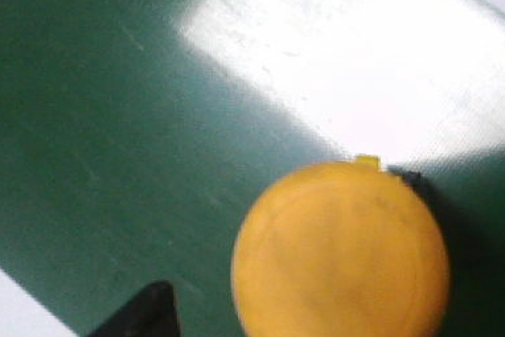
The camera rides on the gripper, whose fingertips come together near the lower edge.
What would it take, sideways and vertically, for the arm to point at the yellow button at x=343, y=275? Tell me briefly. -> Just 0.4cm to the left and 0.8cm up.
